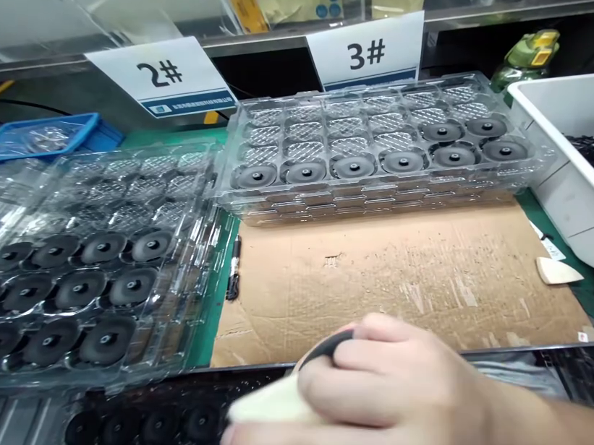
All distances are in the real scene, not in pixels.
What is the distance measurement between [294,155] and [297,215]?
13.6cm

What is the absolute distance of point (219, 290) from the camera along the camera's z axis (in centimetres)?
40.1

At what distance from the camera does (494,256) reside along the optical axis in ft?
0.89

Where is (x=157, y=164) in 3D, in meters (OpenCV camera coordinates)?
(-0.255, -0.147, 0.524)

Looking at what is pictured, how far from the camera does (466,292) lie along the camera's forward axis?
0.870ft

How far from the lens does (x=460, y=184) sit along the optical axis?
0.29m

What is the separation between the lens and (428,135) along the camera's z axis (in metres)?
0.33

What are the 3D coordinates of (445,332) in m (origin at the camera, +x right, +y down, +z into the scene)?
(0.193, 0.194, 0.251)

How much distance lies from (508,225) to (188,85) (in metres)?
0.72

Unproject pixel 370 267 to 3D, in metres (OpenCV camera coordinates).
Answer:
(0.113, 0.093, 0.330)

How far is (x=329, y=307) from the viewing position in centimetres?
32.1

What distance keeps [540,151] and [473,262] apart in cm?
22.8

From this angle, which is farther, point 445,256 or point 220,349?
point 220,349

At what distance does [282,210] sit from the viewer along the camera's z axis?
390 millimetres

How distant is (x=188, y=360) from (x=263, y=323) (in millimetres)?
103

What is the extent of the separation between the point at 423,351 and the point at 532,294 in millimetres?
300

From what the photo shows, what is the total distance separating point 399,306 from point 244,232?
311mm

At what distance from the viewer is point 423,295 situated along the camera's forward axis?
28.3 cm

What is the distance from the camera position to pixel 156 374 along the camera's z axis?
0.964ft

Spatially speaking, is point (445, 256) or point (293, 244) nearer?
point (445, 256)
